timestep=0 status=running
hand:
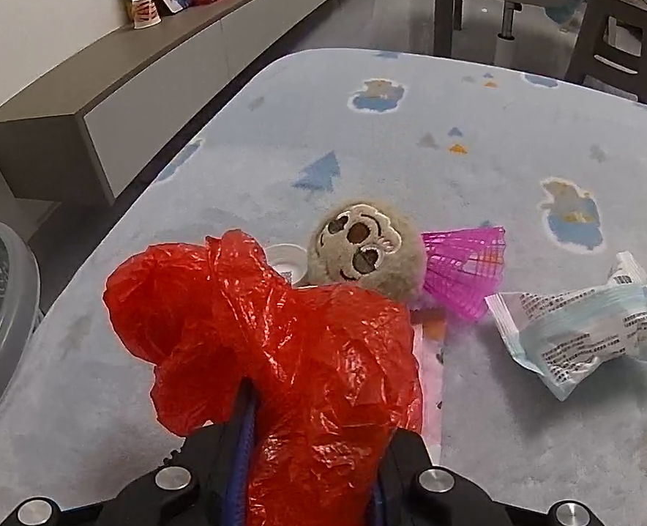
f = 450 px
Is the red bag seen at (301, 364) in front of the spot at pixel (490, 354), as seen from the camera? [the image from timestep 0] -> yes
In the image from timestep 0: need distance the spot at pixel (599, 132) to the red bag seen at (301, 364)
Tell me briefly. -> Approximately 46.3 centimetres.
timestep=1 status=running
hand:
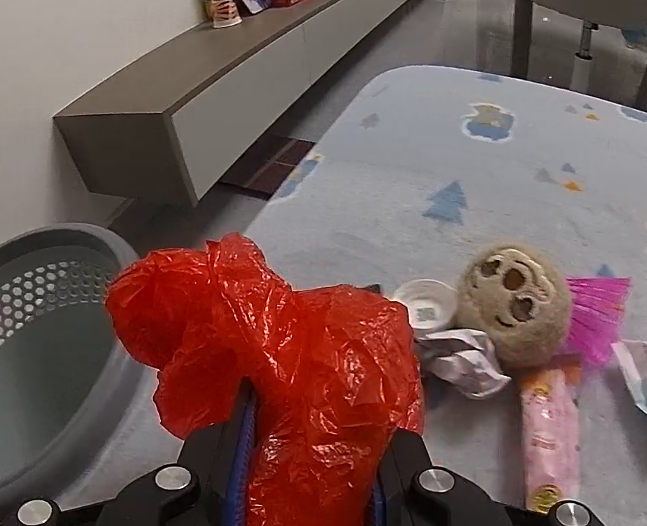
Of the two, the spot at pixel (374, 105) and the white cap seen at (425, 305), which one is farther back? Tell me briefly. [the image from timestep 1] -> The spot at pixel (374, 105), I'd say.
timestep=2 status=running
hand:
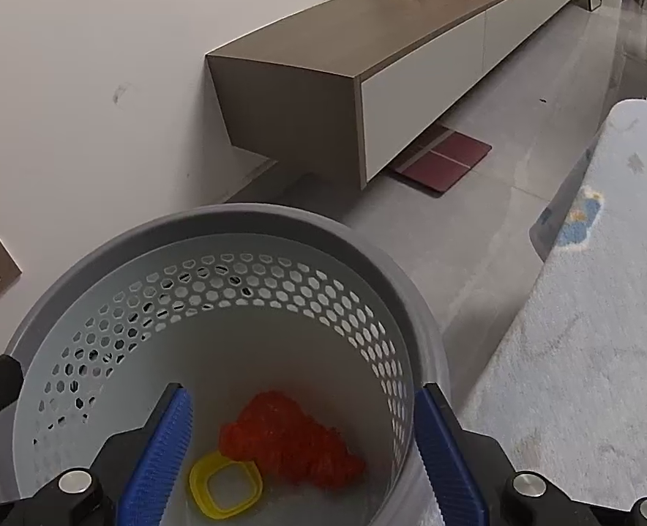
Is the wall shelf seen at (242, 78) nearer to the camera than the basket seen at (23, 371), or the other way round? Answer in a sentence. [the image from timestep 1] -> The basket is closer.
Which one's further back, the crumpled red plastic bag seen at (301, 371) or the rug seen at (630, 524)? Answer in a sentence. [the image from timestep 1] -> That's the rug.
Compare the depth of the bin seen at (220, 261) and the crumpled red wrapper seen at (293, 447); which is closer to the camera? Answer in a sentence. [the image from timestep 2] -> The bin is closer to the camera.
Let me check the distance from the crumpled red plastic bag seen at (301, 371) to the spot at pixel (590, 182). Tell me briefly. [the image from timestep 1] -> Roughly 37.6 centimetres.
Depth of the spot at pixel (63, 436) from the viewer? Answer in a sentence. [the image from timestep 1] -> The camera is 20.8 centimetres from the spot at pixel (63, 436).
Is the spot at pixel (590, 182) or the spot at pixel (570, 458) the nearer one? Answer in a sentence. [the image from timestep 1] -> The spot at pixel (570, 458) is the nearer one.
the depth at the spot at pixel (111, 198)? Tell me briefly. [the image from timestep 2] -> About 70.1 centimetres.
